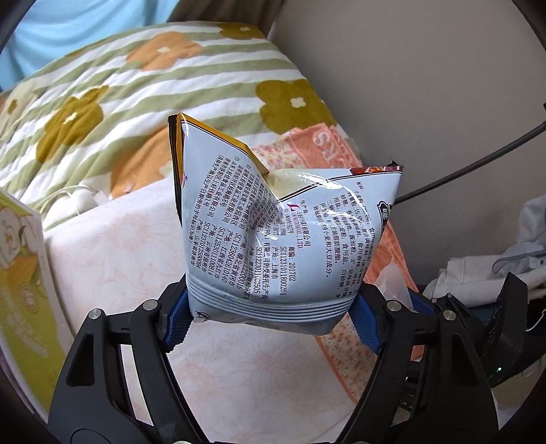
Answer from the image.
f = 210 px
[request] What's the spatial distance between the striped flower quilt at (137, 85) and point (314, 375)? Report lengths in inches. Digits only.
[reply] 28.6
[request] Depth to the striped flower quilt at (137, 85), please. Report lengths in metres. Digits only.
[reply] 0.415
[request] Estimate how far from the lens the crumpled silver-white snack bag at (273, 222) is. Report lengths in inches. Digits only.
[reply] 3.2
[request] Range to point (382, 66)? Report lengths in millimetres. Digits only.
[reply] 521
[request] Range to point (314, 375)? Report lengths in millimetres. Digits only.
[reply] 191
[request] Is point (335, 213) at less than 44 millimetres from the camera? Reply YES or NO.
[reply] NO
